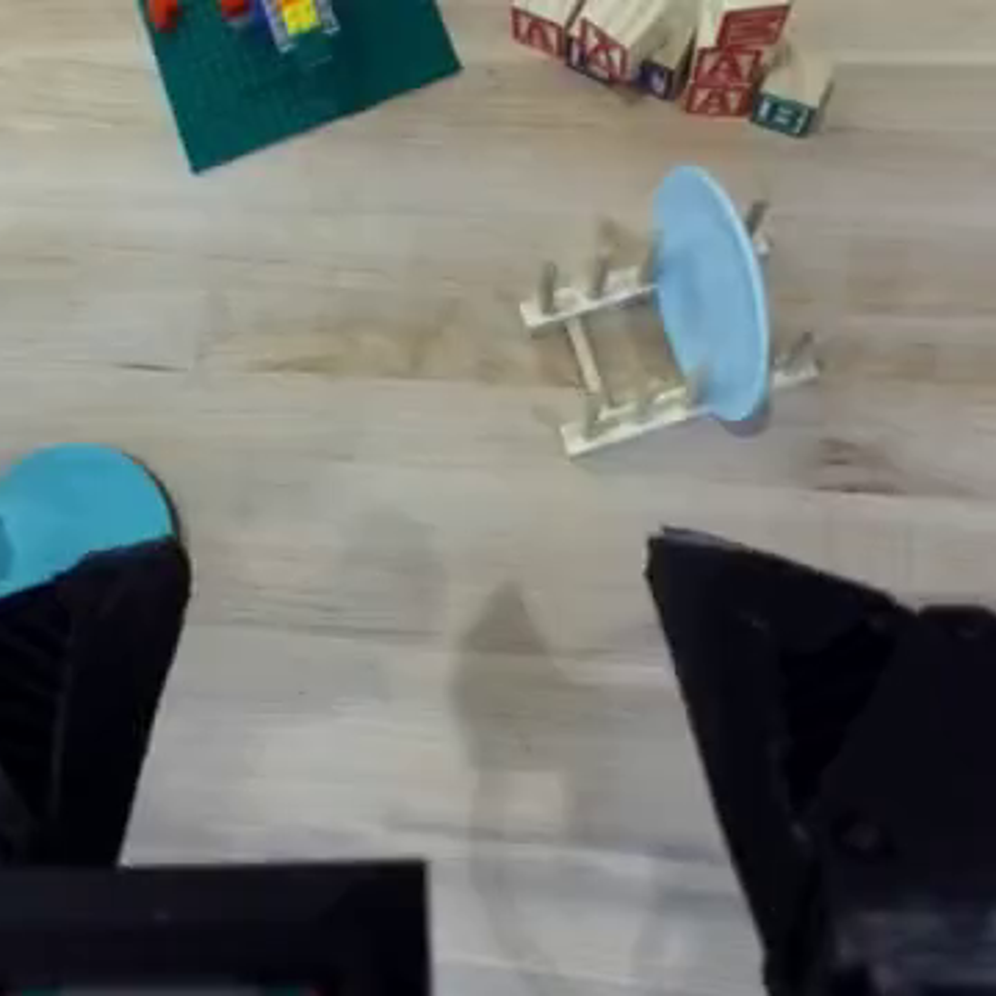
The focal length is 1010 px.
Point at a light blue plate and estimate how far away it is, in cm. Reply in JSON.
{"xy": [709, 266], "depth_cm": 44.0}
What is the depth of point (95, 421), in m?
0.553
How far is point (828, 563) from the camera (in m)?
0.489
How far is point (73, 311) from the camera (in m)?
0.567
